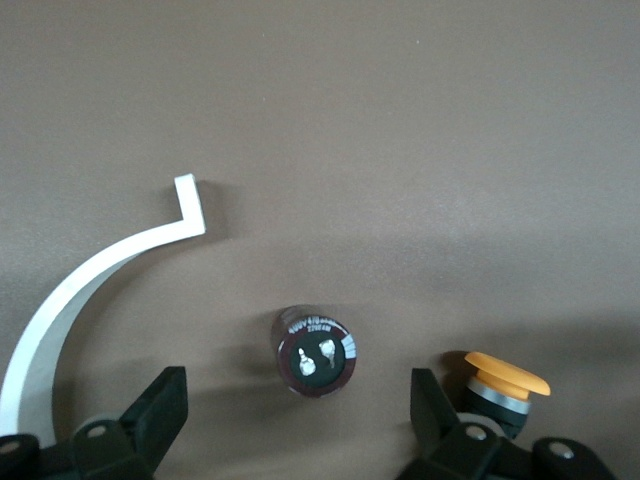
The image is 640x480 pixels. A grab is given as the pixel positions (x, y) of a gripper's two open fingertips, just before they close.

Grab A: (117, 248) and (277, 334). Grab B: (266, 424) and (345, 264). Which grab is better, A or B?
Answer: B

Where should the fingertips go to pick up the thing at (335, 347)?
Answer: [[257, 380], [351, 305]]

